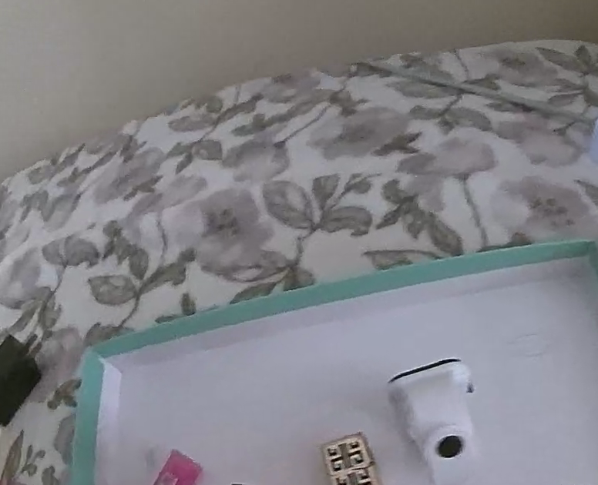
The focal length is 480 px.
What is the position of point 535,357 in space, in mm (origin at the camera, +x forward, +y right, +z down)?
(206, 115, 54)

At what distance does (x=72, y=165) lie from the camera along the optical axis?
1.582ft

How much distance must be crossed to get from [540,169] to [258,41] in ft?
1.045

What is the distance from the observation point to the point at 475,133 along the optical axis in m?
0.326

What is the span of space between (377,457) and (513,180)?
0.642ft

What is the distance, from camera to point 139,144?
452mm

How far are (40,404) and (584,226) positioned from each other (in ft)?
1.242

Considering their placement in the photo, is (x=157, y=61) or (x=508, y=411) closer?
(x=508, y=411)

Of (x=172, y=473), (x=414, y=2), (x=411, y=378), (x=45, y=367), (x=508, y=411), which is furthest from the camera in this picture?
(x=414, y=2)

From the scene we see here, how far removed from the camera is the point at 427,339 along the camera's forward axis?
230 millimetres

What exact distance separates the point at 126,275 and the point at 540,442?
0.289 meters

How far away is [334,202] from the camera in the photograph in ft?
1.007

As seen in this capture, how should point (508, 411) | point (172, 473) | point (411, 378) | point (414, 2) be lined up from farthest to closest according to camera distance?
point (414, 2) > point (172, 473) > point (508, 411) > point (411, 378)

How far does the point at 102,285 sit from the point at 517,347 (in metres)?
0.287

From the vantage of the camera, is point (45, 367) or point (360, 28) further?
point (360, 28)

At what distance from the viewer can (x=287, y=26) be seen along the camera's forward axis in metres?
0.458

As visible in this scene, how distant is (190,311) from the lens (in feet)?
0.955

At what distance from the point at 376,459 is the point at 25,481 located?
0.788ft

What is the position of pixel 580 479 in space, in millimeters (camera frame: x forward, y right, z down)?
(162, 122, 101)

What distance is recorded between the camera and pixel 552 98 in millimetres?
339

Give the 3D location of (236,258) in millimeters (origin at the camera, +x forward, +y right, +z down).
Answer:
(308, -41, 9)

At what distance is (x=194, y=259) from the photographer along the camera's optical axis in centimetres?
32.0
